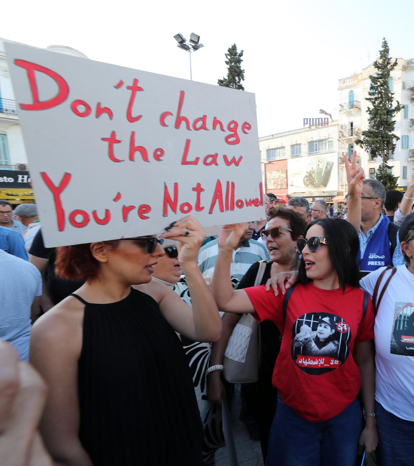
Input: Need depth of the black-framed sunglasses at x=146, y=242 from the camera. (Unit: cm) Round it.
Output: around 100 centimeters
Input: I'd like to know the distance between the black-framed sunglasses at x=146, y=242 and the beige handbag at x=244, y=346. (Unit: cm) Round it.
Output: around 67 centimeters
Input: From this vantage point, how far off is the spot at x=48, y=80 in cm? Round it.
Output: around 82 centimeters
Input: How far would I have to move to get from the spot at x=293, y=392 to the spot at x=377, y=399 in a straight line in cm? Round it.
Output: around 31 centimeters
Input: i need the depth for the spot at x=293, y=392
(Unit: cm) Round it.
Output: around 121 centimeters
